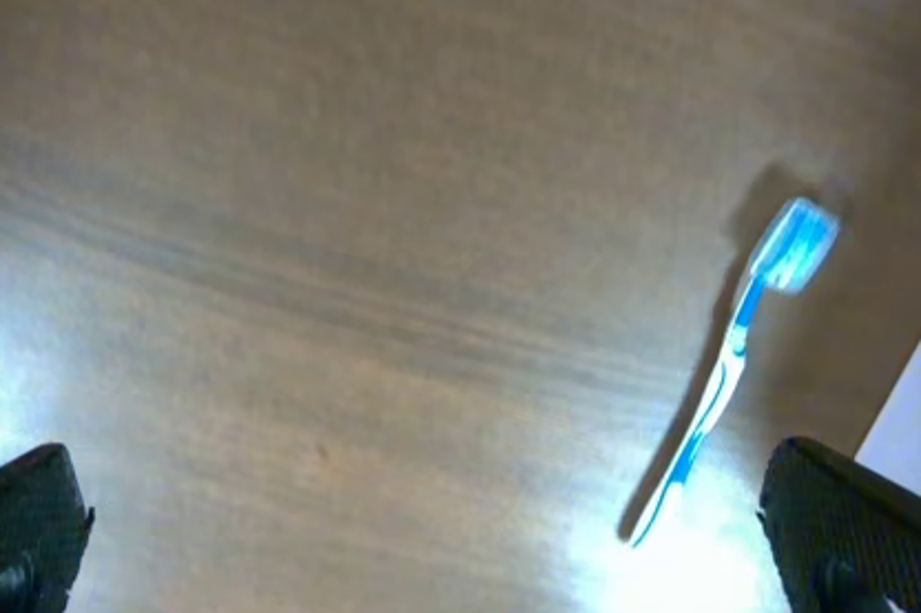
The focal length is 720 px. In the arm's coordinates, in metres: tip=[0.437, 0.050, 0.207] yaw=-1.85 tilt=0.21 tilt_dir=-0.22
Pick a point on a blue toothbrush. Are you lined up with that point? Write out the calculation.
Blue toothbrush: pixel (791, 251)
Spot straight below the gripper: (437, 181)
Gap right in the image ≈ 0.148 m
Gap up in the image ≈ -0.025 m
Image right, in the arm's axes = (cos(yaw), sin(yaw)) = (cos(-1.85), sin(-1.85)) = (-0.276, -0.961)
Image up, in the arm's axes = (-sin(yaw), cos(yaw)) = (0.961, -0.276)
Move = gap right × image right + gap up × image up = 0.148 × (-0.276, -0.961) + (-0.025) × (0.961, -0.276) = (-0.065, -0.135) m
New position = tip + move = (0.437, 0.050) + (-0.065, -0.135) = (0.372, -0.085) m
Length of the move = √((-0.065)² + (-0.135)²) = 0.150 m
Lined up (within 0.02 m)? 0.150 ≥ 0.02, so no
